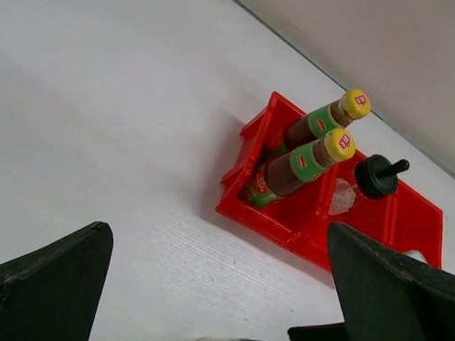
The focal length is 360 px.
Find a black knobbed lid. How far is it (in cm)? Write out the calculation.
Pixel: (375, 175)
Edge pixels: (381, 155), (381, 197)
Apparent size = 197 - 155 = 42 px
Actual size ~ 6.0 cm
Distance = focal length * actual size / apparent size = 360 * 6.0 / 42 = 51.4 cm
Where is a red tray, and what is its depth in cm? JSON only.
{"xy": [404, 221], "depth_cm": 61.4}
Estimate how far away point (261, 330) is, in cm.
45.3
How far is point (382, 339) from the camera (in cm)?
9.8
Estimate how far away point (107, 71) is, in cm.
46.6
